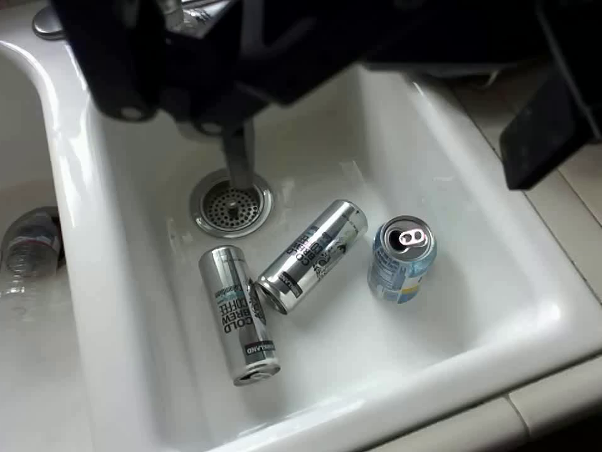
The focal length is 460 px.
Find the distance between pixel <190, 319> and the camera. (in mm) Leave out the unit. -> 404
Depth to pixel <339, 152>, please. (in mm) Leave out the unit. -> 486
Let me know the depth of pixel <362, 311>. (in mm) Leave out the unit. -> 417
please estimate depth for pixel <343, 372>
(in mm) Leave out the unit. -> 394
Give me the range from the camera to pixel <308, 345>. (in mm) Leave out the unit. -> 403
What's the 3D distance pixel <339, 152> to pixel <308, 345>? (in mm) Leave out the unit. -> 203
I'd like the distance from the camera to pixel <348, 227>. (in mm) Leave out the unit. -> 406
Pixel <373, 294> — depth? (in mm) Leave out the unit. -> 424
